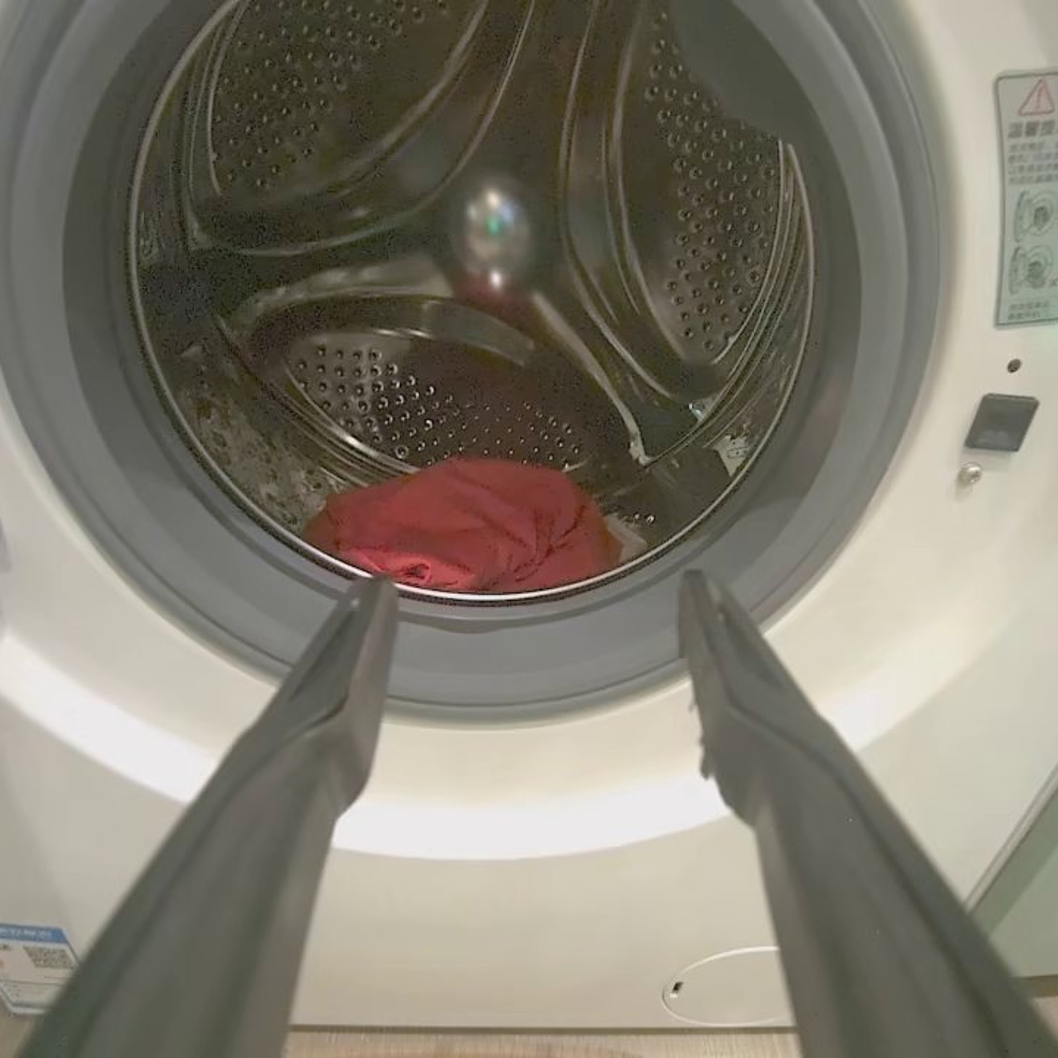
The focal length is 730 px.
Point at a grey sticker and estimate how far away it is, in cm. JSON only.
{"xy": [1035, 97], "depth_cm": 21.4}
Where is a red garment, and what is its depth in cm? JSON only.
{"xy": [479, 523], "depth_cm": 50.0}
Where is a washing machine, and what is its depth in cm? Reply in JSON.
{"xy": [885, 274], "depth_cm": 24.1}
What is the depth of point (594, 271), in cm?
57.9
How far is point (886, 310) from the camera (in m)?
0.247
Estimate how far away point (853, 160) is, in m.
0.222
